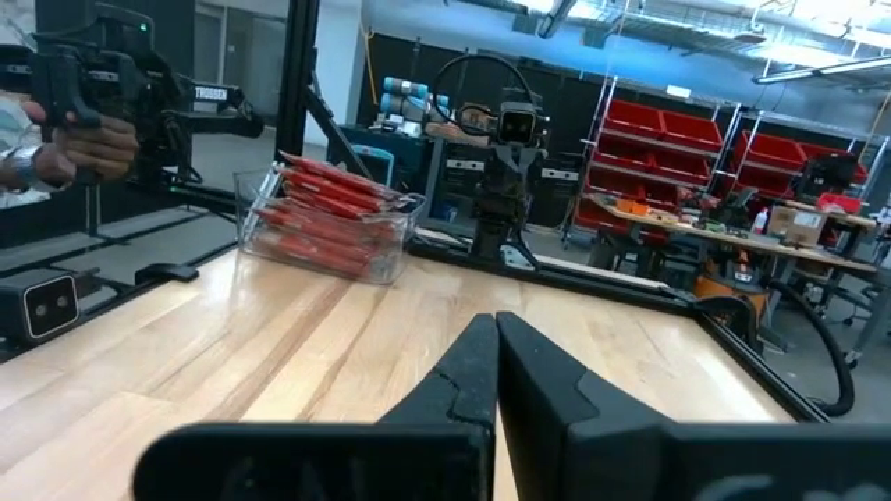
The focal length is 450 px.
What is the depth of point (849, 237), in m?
3.032
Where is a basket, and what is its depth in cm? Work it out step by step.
Position in the image: (293, 234)
Edge pixels: (237, 212), (406, 241)
Span in the image = sqrt((406 - 237)^2 + (241 - 212)^2) = 171 px
Real span: about 24.3 cm
Depth = focal length * real span / span in the image = 450 * 24.3 / 171 = 63.9 cm
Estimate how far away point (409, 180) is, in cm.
260.8
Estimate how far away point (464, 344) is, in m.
0.086
